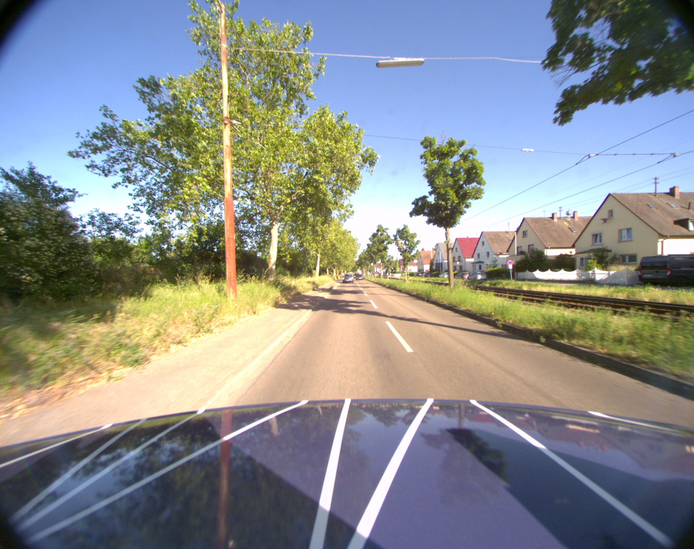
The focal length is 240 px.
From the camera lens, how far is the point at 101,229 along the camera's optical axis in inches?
446

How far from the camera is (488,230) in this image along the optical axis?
55375mm

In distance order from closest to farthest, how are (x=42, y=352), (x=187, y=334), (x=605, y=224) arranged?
(x=42, y=352)
(x=187, y=334)
(x=605, y=224)

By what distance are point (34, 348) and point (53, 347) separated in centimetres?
22

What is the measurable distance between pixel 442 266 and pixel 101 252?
8041 centimetres

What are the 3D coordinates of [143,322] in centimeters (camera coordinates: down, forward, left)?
(91, 488, 410)

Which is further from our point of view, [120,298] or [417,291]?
[417,291]

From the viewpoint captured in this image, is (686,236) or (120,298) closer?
(120,298)

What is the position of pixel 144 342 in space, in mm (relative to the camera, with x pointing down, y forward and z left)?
(1171, 4389, 3678)

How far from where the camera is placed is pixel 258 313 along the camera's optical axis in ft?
30.0

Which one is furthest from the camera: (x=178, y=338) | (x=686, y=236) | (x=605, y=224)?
(x=605, y=224)

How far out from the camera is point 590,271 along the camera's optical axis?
24.9m

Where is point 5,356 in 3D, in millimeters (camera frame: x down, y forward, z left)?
(945, 2913, 4098)

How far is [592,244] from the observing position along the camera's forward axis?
3061 cm

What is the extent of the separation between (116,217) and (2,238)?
4.63 m

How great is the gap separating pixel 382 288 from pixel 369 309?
46.2 ft

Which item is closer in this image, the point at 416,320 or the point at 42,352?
the point at 42,352

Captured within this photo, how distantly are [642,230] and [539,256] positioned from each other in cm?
998

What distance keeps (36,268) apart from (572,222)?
192 ft

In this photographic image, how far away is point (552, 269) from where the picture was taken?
32.7m

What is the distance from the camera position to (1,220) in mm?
7362

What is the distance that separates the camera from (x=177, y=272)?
1651 cm

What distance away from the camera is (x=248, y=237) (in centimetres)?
1925
